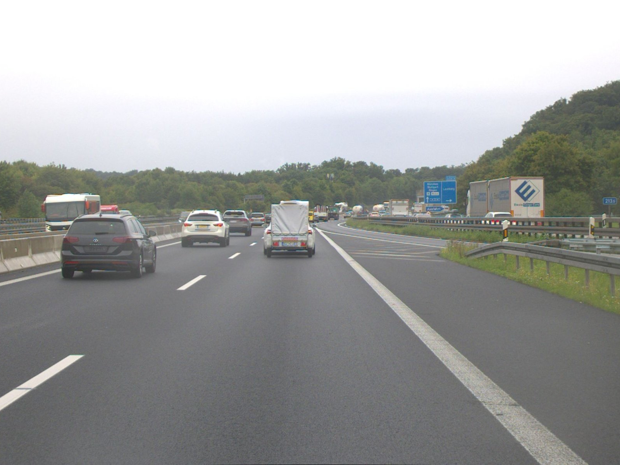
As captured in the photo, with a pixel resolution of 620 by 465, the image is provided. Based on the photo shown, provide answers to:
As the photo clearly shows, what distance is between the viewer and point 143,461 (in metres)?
8.13

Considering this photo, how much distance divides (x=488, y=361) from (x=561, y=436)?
4498 mm

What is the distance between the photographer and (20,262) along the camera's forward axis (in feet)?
109

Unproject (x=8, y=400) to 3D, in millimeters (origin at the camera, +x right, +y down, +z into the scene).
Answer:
(-2414, 1339, 10623)

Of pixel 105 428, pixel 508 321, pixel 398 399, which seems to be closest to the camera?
pixel 105 428

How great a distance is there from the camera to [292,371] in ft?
41.8

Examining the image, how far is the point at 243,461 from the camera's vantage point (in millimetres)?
8167

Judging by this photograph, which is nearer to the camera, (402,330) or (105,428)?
(105,428)

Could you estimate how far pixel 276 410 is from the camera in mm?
10212

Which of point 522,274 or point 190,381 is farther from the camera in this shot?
point 522,274

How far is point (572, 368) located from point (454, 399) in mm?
2641

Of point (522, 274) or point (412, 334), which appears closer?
point (412, 334)

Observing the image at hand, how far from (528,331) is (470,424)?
313 inches

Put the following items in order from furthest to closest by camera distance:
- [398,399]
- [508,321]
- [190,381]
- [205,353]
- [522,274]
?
[522,274]
[508,321]
[205,353]
[190,381]
[398,399]

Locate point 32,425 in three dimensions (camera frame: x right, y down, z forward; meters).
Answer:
(-2.02, 1.40, 9.66)

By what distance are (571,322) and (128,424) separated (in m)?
10.3

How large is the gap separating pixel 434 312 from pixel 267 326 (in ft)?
11.3

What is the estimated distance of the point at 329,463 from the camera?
314 inches

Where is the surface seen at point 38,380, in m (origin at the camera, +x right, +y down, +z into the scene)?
(-2.45, 1.33, 12.00)

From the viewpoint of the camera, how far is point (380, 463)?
8240 millimetres

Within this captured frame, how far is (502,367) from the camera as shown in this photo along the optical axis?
43.5ft

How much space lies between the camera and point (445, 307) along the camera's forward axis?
21274 mm

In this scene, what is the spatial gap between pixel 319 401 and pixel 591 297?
529 inches
